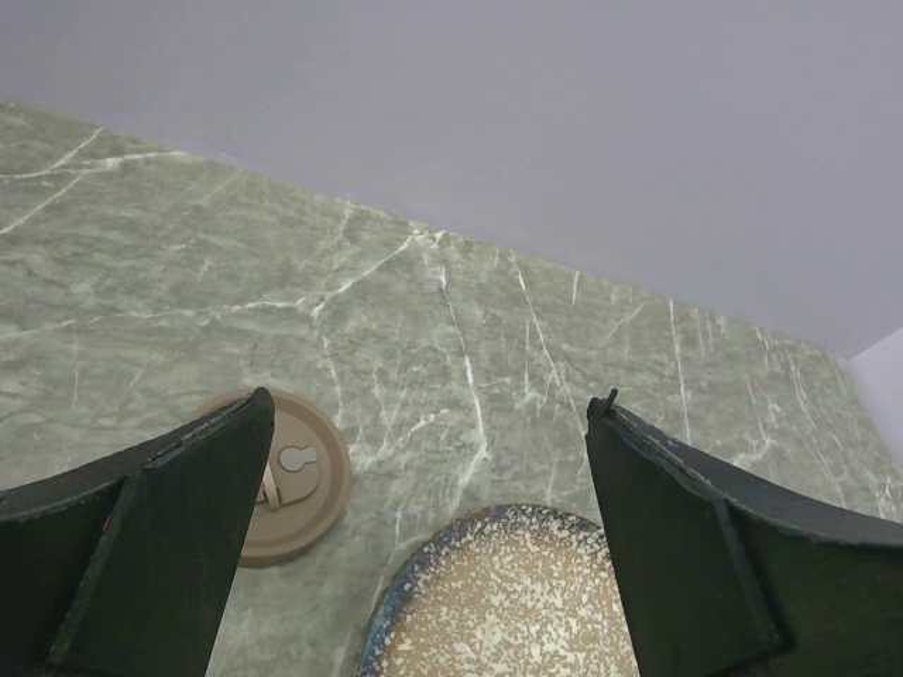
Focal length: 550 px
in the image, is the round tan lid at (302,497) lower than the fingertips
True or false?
True.
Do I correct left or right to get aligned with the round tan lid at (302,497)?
I'm going with left.
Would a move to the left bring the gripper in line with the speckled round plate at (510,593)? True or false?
false
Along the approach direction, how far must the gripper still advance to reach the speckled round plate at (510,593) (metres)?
Approximately 0.029 metres.
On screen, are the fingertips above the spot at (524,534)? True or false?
True.
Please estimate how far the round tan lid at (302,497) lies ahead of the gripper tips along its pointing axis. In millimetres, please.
Around 67 millimetres to go.
